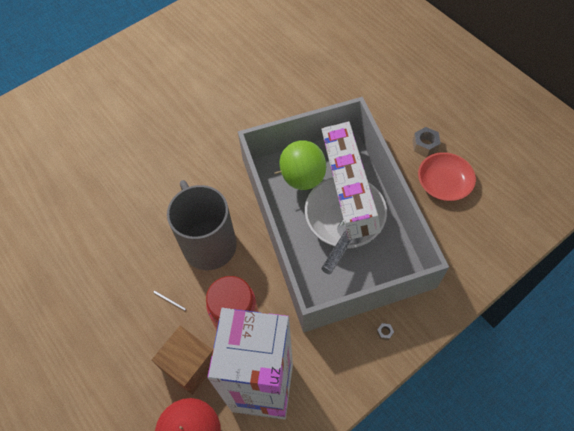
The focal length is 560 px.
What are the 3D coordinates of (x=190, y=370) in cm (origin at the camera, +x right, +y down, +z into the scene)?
(-11.9, 19.1, 68.7)

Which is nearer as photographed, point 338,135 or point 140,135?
point 338,135

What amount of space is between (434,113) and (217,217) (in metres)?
0.40

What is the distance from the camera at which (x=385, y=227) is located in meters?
0.83

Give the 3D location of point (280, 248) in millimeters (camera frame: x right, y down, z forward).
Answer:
(-8, 44, 739)

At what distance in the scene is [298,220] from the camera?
84.0cm

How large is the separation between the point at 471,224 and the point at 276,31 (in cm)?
50.5

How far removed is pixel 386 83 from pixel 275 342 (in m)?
0.57

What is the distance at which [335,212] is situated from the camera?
2.755ft

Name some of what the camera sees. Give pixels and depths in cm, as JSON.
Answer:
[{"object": "bolt", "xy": [338, 249], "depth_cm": 75.6}, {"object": "mug", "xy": [199, 220], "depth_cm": 83.3}, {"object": "bowl", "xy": [446, 176], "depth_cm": 86.8}, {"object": "box", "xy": [252, 362], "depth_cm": 54.2}]

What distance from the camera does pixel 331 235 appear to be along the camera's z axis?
0.82 metres

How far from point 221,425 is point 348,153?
1.334ft

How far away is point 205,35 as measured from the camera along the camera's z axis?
103.3 cm

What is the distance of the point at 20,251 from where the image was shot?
2.733 ft

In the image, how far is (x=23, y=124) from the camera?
94.6cm

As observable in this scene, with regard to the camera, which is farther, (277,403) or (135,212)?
(135,212)

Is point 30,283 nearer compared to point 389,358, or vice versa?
point 389,358

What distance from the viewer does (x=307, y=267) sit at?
80.3cm
